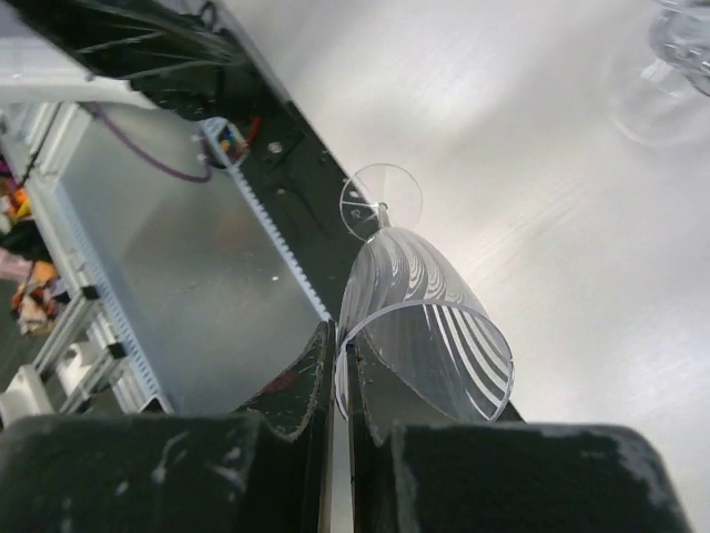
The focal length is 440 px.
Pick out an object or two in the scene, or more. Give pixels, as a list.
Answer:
- clear ribbed wine glass (427,322)

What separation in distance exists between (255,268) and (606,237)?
39.6cm

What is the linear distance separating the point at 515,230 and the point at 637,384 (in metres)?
0.163

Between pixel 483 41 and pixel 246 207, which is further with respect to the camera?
pixel 246 207

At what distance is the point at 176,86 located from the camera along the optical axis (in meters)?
0.416

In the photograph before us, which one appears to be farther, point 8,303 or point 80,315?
point 8,303

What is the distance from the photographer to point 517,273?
399 mm

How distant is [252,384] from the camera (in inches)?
23.03

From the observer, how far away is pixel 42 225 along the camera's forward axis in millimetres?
860

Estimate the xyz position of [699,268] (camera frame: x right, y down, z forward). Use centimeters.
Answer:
(26.3, -0.2, 32.8)

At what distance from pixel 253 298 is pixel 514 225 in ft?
1.107

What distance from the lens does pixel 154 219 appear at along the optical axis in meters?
0.668

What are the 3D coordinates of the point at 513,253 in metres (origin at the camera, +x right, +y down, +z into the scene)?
(0.146, -0.015, 0.400)

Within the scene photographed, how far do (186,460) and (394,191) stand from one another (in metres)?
0.440

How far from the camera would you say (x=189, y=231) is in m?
0.628

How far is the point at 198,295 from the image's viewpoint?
62.8 cm

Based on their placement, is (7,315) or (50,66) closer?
(50,66)

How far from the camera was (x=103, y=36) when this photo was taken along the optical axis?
206 mm
